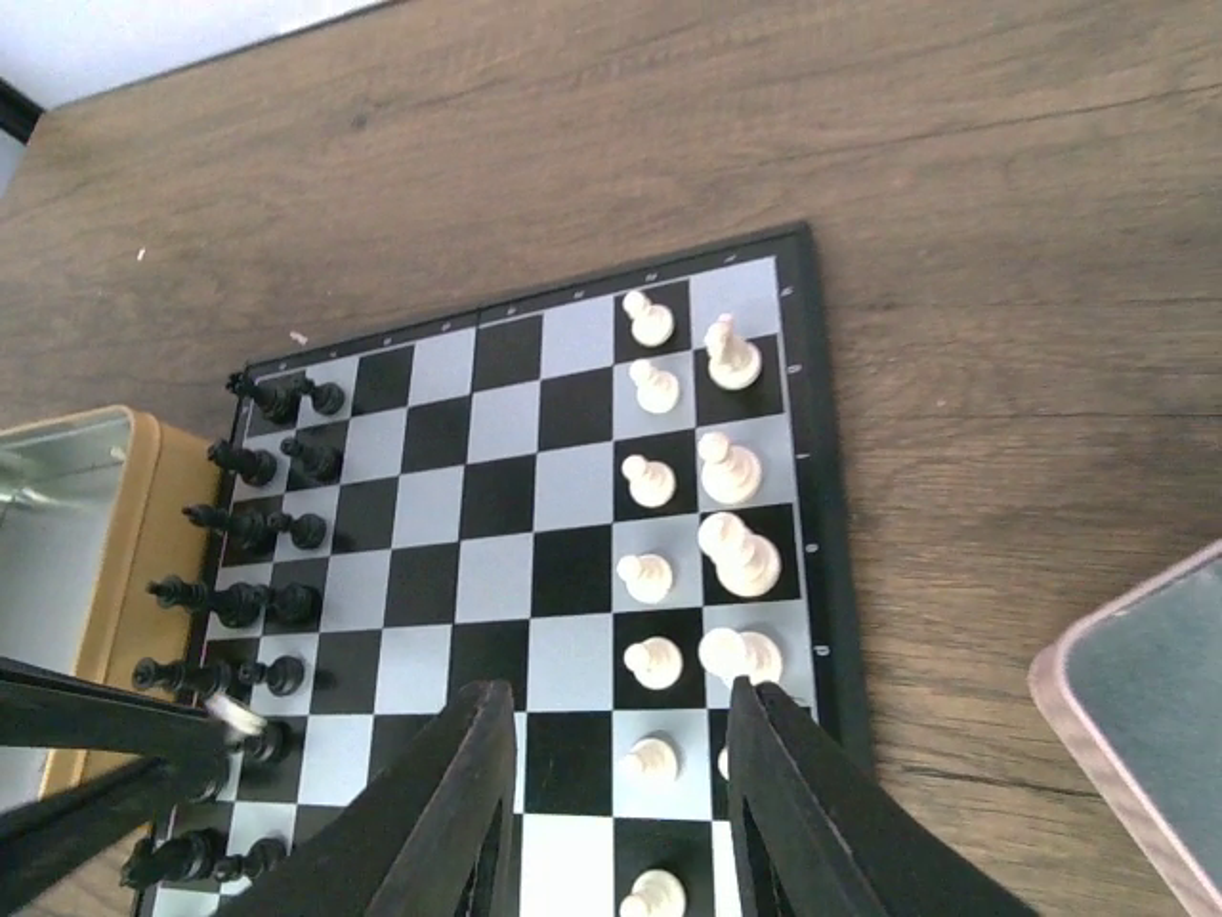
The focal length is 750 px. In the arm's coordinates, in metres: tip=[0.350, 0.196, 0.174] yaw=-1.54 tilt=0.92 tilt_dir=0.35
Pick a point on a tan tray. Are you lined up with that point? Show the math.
Tan tray: at (100, 482)
Spot straight below the gripper: (815, 763)
Error right in the image: about -0.374 m
Error up in the image: about 0.148 m
Image right, in the arm's axes = (cos(yaw), sin(yaw)) = (cos(-1.54), sin(-1.54)) = (0.031, -1.000)
Image up, in the arm's axes = (-sin(yaw), cos(yaw)) = (1.000, 0.031)
Move = error right * image right + error up * image up = -0.374 * (0.031, -1.000) + 0.148 * (1.000, 0.031) = (0.136, 0.379) m
New position = tip + move = (0.350, 0.196) + (0.136, 0.379) = (0.486, 0.575) m
Distance to move = sqrt(0.136^2 + 0.379^2) = 0.403 m
Lined up (within 0.02 m)? 0.403 >= 0.02, so no
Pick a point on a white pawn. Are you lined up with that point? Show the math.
White pawn: at (736, 362)
Spot straight below the gripper: (815, 763)
Error right in the image: about -0.008 m
Error up in the image: about 0.126 m
Image right, in the arm's axes = (cos(yaw), sin(yaw)) = (cos(-1.54), sin(-1.54)) = (0.031, -1.000)
Image up, in the arm's axes = (-sin(yaw), cos(yaw)) = (1.000, 0.031)
Move = error right * image right + error up * image up = -0.008 * (0.031, -1.000) + 0.126 * (1.000, 0.031) = (0.126, 0.012) m
New position = tip + move = (0.350, 0.196) + (0.126, 0.012) = (0.476, 0.208) m
Distance to move = sqrt(0.126^2 + 0.012^2) = 0.127 m
Lined up (within 0.02 m)? 0.127 >= 0.02, so no
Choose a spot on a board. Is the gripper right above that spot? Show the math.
Board: at (482, 514)
Spot straight below the gripper: (815, 763)
Error right in the image: about -0.114 m
Error up in the image: about 0.091 m
Image right, in the arm's axes = (cos(yaw), sin(yaw)) = (cos(-1.54), sin(-1.54)) = (0.031, -1.000)
Image up, in the arm's axes = (-sin(yaw), cos(yaw)) = (1.000, 0.031)
Move = error right * image right + error up * image up = -0.114 * (0.031, -1.000) + 0.091 * (1.000, 0.031) = (0.087, 0.117) m
New position = tip + move = (0.350, 0.196) + (0.087, 0.117) = (0.437, 0.313) m
Distance to move = sqrt(0.087^2 + 0.117^2) = 0.146 m
Lined up (within 0.02 m)? 0.146 >= 0.02, so no
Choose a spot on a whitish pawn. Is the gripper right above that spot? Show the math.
Whitish pawn: at (652, 316)
Spot straight below the gripper: (815, 763)
Error right in the image: about -0.038 m
Error up in the image: about 0.153 m
Image right, in the arm's axes = (cos(yaw), sin(yaw)) = (cos(-1.54), sin(-1.54)) = (0.031, -1.000)
Image up, in the arm's axes = (-sin(yaw), cos(yaw)) = (1.000, 0.031)
Move = error right * image right + error up * image up = -0.038 * (0.031, -1.000) + 0.153 * (1.000, 0.031) = (0.152, 0.043) m
New position = tip + move = (0.350, 0.196) + (0.152, 0.043) = (0.502, 0.239) m
Distance to move = sqrt(0.152^2 + 0.043^2) = 0.158 m
Lined up (within 0.02 m)? 0.158 >= 0.02, so no
